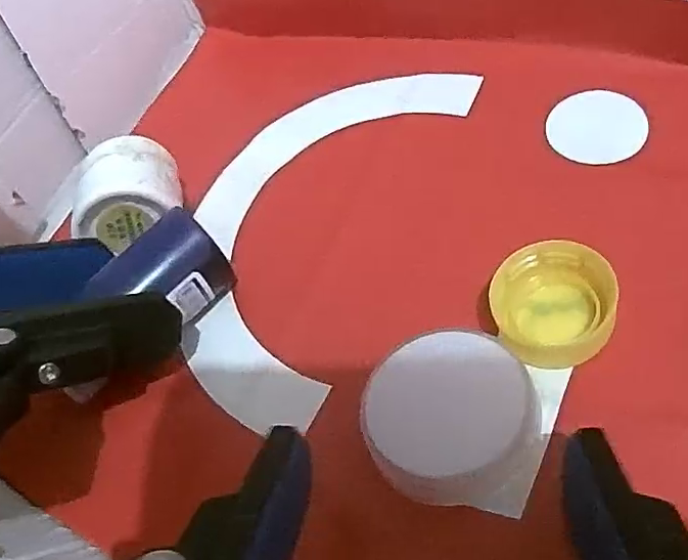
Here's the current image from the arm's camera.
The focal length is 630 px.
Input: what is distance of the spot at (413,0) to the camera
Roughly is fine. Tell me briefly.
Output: Depth: 21 cm.
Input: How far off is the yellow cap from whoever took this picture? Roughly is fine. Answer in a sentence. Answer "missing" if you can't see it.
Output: The yellow cap sits about 15 cm away.
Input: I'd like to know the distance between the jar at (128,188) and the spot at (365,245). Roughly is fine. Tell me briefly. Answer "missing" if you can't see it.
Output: Roughly 7 cm.
